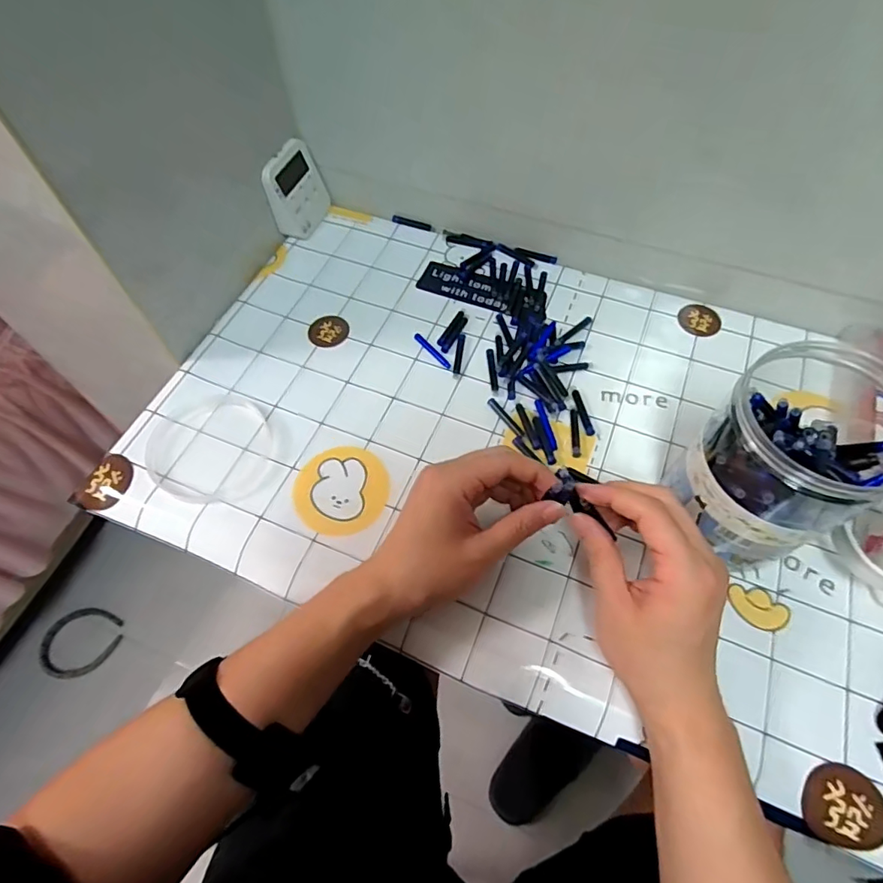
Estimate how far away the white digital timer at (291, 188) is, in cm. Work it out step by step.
Edges: (279, 150), (312, 233)
Actual size: about 9.8 cm
Apparent size = sqrt((312 - 279)^2 + (233 - 150)^2) = 89 px
Focal length: about 520 px
Distance from the camera = focal length * actual size / apparent size = 520 * 9.8 / 89 = 57.3 cm
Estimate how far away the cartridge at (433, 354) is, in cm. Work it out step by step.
Edges: (414, 335), (451, 368)
Actual size: about 4.8 cm
Apparent size = sqrt((451 - 414)^2 + (368 - 335)^2) = 50 px
Distance from the camera = focal length * actual size / apparent size = 520 * 4.8 / 50 = 49.9 cm
